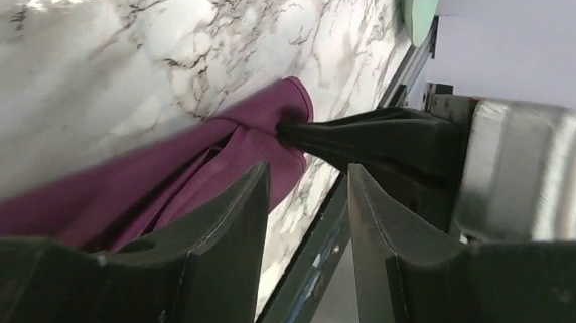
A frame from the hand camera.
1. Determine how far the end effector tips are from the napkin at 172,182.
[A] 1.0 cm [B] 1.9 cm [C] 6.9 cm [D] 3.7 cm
C
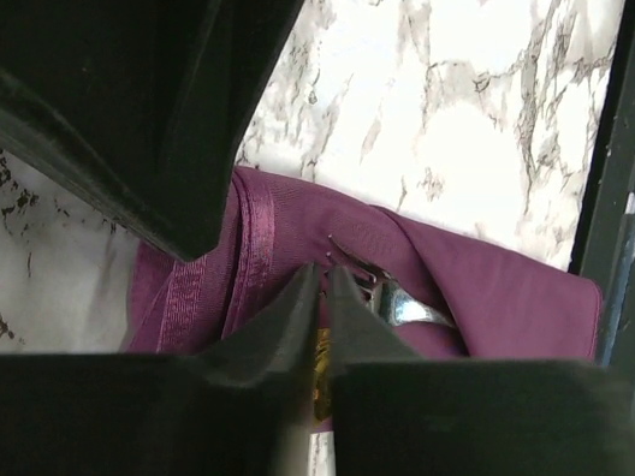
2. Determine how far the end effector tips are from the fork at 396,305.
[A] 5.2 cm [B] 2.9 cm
A
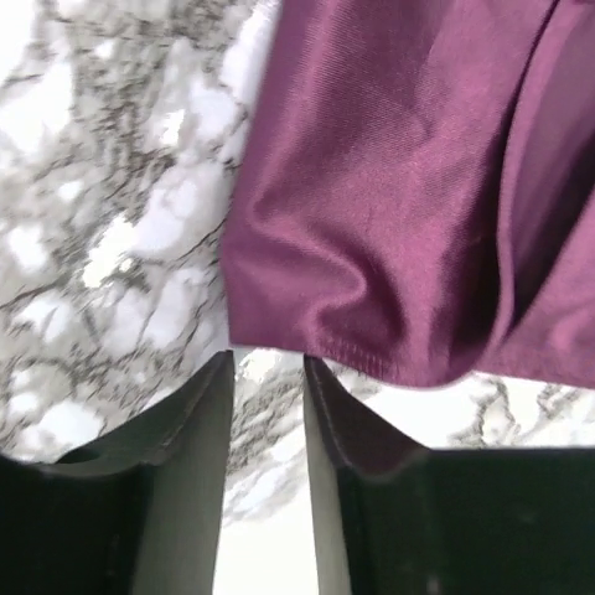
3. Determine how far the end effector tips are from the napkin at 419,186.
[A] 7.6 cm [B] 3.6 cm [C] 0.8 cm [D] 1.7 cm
A
